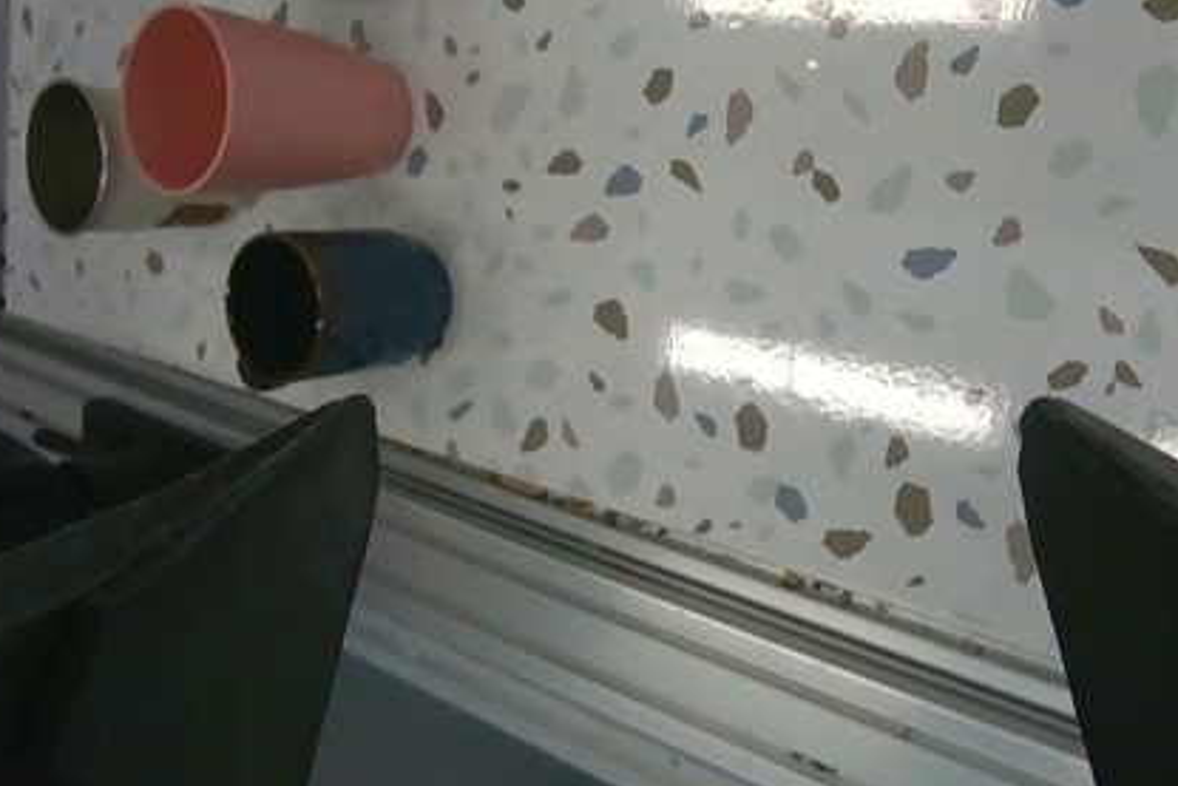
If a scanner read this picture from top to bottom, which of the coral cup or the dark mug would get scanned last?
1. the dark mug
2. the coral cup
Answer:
1
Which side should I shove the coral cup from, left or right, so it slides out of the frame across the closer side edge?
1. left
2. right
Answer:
2
